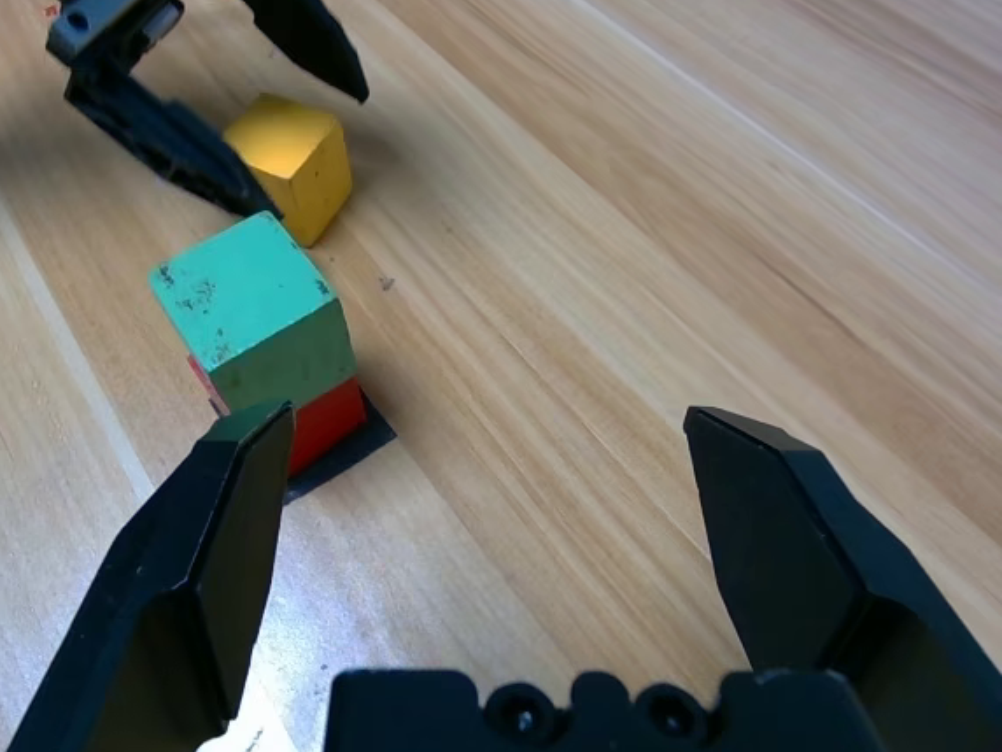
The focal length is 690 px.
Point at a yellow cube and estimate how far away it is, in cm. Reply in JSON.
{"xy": [291, 141], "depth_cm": 27.7}
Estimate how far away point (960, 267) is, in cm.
28.0
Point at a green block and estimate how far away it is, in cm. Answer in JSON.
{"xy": [253, 307], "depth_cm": 19.3}
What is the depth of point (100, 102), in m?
0.235
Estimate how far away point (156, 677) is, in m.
0.077
